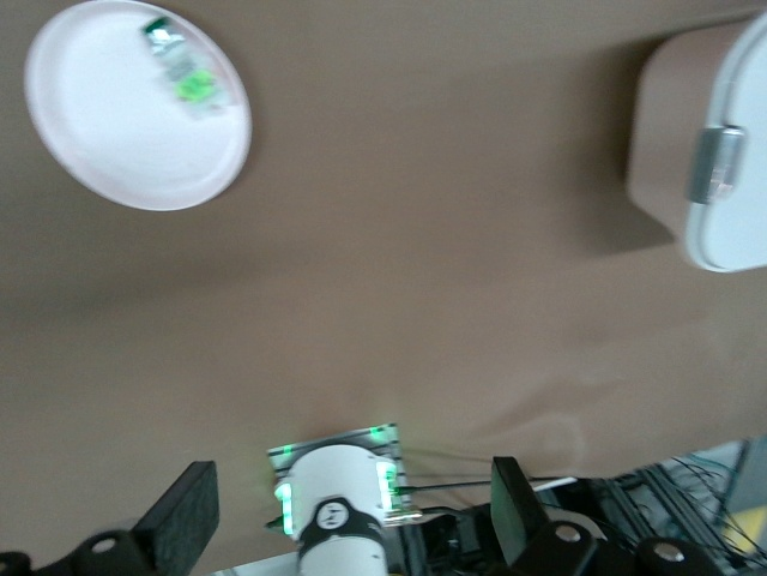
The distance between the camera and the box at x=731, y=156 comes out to 39.6 centimetres.
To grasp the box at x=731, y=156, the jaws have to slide right.
